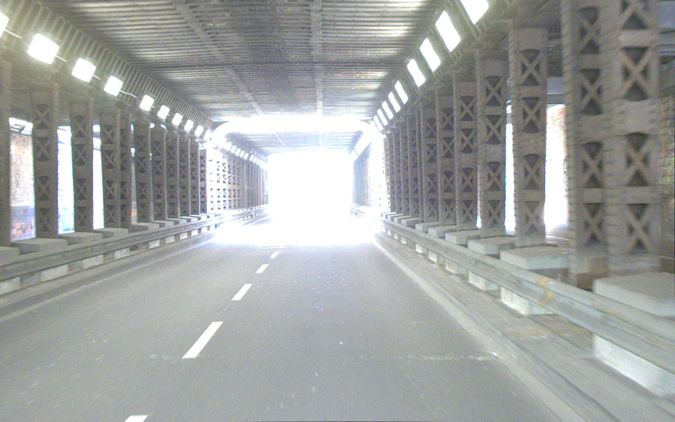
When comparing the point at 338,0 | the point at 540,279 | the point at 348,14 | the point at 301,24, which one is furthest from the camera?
the point at 301,24

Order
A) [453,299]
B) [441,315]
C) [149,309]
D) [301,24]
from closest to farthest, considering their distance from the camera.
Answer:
[441,315], [149,309], [453,299], [301,24]

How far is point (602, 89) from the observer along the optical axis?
38.9 ft

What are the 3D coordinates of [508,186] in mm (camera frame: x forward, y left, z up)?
(18805, -2697, 321)

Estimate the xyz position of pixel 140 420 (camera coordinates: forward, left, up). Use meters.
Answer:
(8.21, 1.33, -1.45)

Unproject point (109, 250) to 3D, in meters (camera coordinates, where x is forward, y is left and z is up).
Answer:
(24.52, 4.59, -0.88)

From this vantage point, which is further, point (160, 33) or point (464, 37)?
point (160, 33)

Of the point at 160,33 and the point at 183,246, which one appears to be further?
the point at 183,246

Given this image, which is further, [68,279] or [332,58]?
[332,58]

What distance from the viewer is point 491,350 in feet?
38.9

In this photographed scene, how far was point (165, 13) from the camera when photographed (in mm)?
21165

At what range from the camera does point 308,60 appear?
2971cm

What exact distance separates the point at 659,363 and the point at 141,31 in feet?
57.0

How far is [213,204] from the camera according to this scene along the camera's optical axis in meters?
51.6

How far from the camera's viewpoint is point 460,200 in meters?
25.8

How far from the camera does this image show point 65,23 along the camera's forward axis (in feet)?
69.3

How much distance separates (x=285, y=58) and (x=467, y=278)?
11.8 metres

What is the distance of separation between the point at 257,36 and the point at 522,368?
602 inches

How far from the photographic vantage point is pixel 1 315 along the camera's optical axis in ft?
49.5

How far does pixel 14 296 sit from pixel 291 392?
8.83m

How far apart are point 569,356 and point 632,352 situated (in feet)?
5.67

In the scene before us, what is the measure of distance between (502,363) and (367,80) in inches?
947

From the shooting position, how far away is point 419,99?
32.0m
